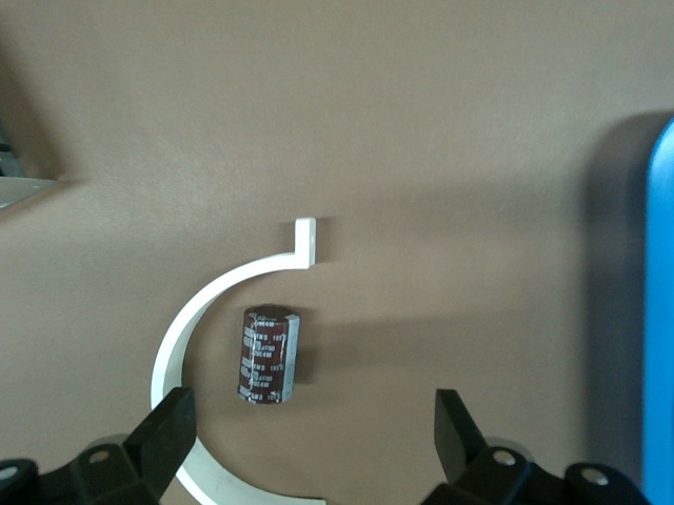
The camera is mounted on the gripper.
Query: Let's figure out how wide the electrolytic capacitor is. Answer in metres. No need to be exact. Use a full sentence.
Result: The width across the electrolytic capacitor works out to 0.03 metres.
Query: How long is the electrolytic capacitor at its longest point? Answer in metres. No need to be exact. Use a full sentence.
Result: The object referred to as the electrolytic capacitor is roughly 0.05 metres long.
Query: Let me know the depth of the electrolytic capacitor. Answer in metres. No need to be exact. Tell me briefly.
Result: The scene depth at the electrolytic capacitor is 0.21 metres.
